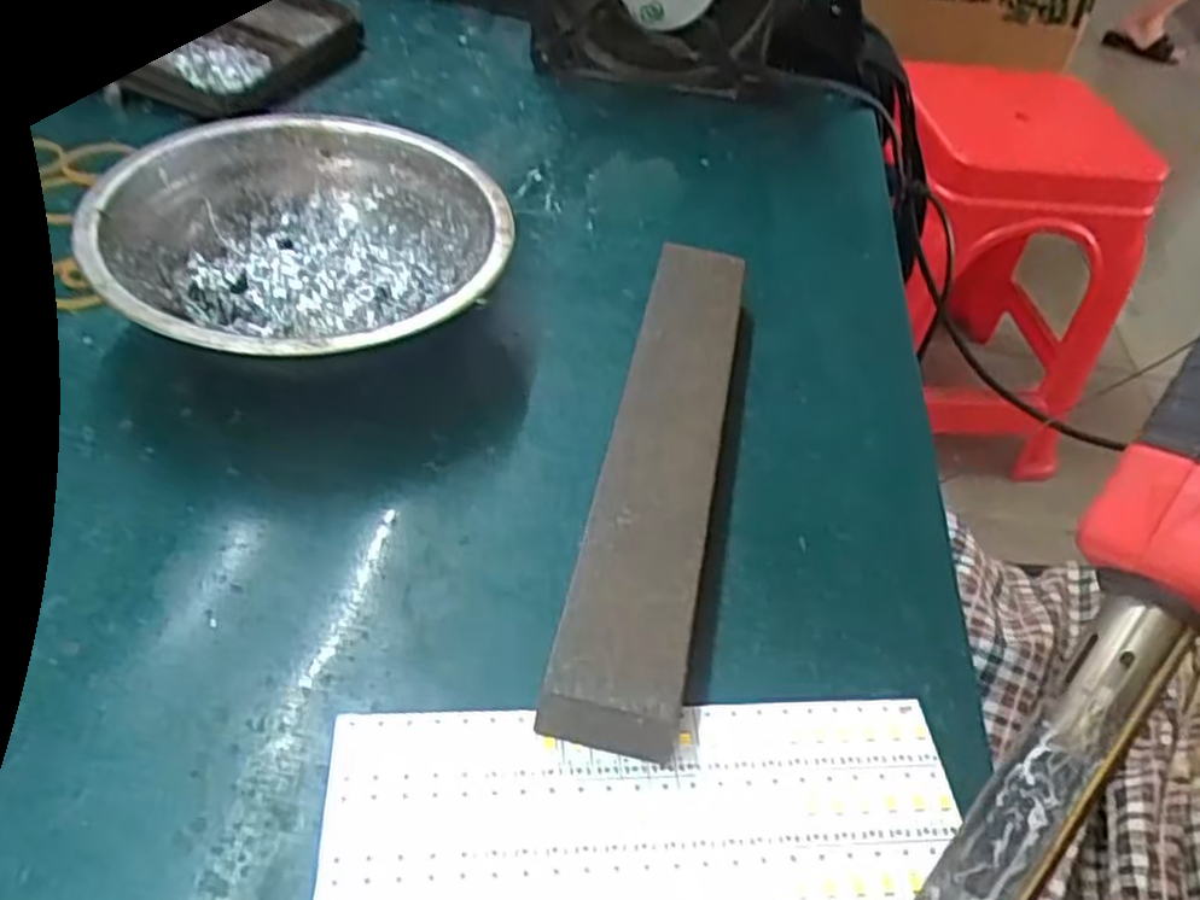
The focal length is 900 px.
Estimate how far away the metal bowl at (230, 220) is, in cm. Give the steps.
Edges: (71, 234), (516, 234)
Real size ≈ 14.7 cm
Size in the image = 516 − 71 = 445 px
Depth = focal length × real size ÷ size in the image = 900 × 14.7 ÷ 445 = 29.7 cm
